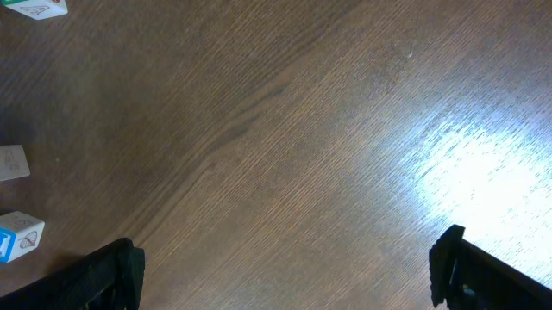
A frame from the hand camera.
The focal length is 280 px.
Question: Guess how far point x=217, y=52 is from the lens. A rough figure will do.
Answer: I'd say 25 centimetres.

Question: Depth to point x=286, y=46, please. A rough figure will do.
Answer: About 25 centimetres from the camera.

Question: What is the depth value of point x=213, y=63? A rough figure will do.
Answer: Estimated at 25 centimetres.

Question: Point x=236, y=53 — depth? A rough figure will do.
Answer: It's roughly 25 centimetres from the lens.

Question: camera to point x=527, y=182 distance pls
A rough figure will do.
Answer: Roughly 27 centimetres.

